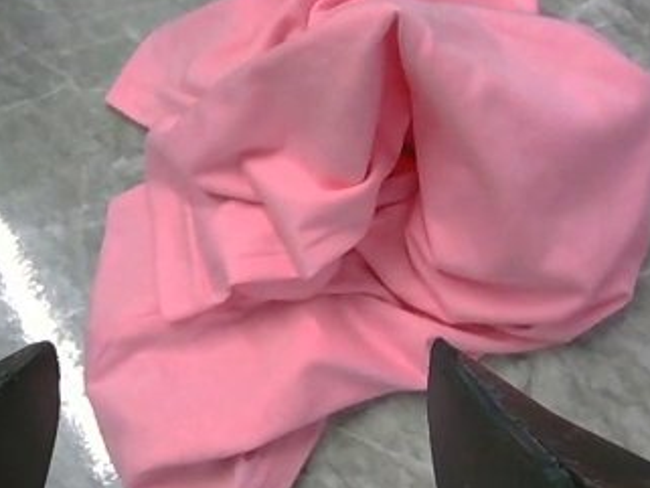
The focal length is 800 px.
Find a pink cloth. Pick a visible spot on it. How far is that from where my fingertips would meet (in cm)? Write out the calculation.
Where the fingertips would meet: at (237, 364), depth ≈ 14.9 cm
Pink cloth: at (401, 158), depth ≈ 31.4 cm
Ahead = object depth - fingertip depth = 31.4 - 14.9 = 16.5 cm
Right of the fingertips ≈ 5.9 cm
Down from the fingertips ≈ -6.0 cm
Straight-line distance = √(ahead² + right² + down²) = √(16.5² + 5.9² + (-6.0)²) = 18.5 cm
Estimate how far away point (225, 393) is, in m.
0.325
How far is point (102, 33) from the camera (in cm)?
41.7
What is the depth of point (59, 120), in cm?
40.7
